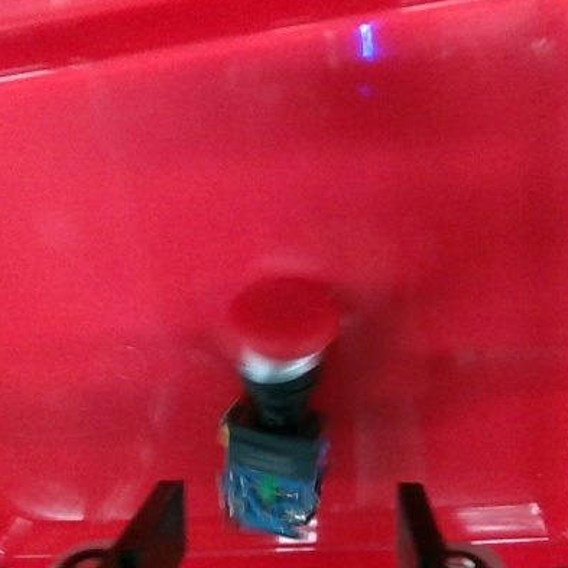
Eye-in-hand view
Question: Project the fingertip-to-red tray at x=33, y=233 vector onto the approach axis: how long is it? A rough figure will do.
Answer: 0.05 metres

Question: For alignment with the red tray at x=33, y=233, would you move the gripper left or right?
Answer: left

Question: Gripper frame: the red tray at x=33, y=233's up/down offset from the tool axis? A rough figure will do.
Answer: up: 0.08 metres

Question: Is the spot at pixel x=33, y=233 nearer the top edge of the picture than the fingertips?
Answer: yes

